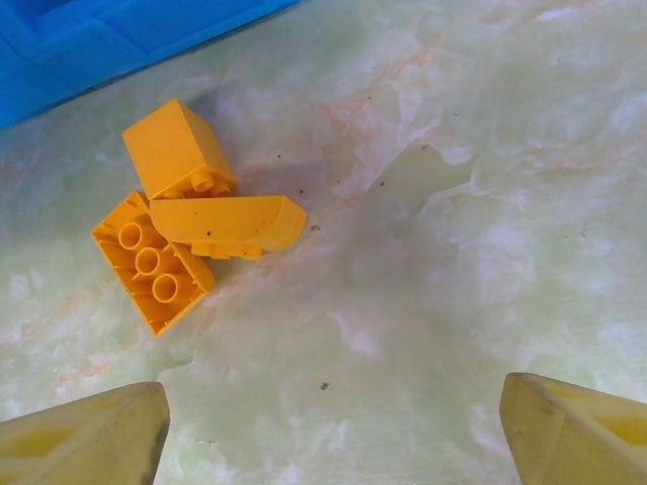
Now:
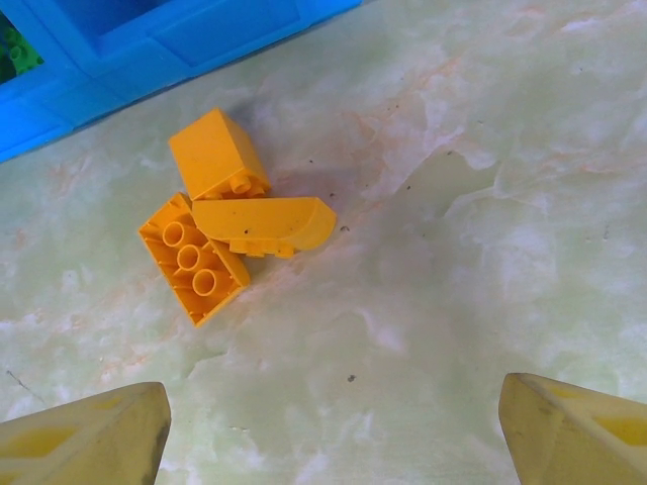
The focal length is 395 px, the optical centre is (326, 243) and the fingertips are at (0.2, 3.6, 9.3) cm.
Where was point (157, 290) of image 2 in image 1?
[116, 295]
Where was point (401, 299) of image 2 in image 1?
[376, 302]
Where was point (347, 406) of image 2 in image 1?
[320, 416]
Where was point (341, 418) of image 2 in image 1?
[314, 429]
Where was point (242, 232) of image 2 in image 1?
[204, 234]
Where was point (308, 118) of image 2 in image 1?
[276, 110]
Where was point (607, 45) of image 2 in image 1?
[584, 36]
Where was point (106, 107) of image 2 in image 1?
[53, 96]
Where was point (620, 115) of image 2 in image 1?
[597, 108]
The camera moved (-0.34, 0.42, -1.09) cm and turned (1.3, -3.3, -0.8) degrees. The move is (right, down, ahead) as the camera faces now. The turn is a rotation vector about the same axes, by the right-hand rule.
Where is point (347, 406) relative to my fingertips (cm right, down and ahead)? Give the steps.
Match in image 1: (320, 416)
Lens distortion: small
Corrected for the turn = (320, 416) rotated by (-1.3, 3.3, 0.8) degrees = (340, 427)
Disparity in y = 427 - 406 = 21 px
Pixels from centre = 427 - 243 = 184 px
Depth = (focal length * move down - pixels from centre * move ahead) / disparity = (395 * 0.42 - 184 * (-1.09)) / 21 = (165.9 - (-200.56)) / 21 = 366.46 / 21 = 17.5 cm
Right of the camera = (x - centre x) * depth / focal length = (347 - 326) * 17.5 / 395 = 0.9 cm
Down from the camera = (y - centre y) * depth / focal length = (406 - 243) * 17.5 / 395 = 7.2 cm
Offset = (right, down, depth) - fingertips = (0.9, 7.2, 17.5) - (0.2, 3.6, 9.3) = (0.7, 3.6, 8.2) cm
Would closing now pinch that exact spot? no
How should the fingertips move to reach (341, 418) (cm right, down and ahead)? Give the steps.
Match in image 1: (314, 429)
Lens distortion: small
Corrected for the turn = (314, 429) rotated by (-1.3, 3.3, 0.8) degrees = (334, 440)
Disparity in y = 440 - 418 = 22 px
Pixels from centre = 440 - 243 = 197 px
Depth = (focal length * move down - pixels from centre * move ahead) / disparity = (395 * 0.42 - 197 * (-1.09)) / 22 = (165.9 - (-214.73)) / 22 = 380.63 / 22 = 17.3 cm
Right of the camera = (x - centre x) * depth / focal length = (341 - 326) * 17.3 / 395 = 0.7 cm
Down from the camera = (y - centre y) * depth / focal length = (418 - 243) * 17.3 / 395 = 7.7 cm
Offset = (right, down, depth) - fingertips = (0.7, 7.7, 17.3) - (0.2, 3.6, 9.3) = (0.5, 4.1, 8.0) cm
Would closing now pinch that exact spot? no
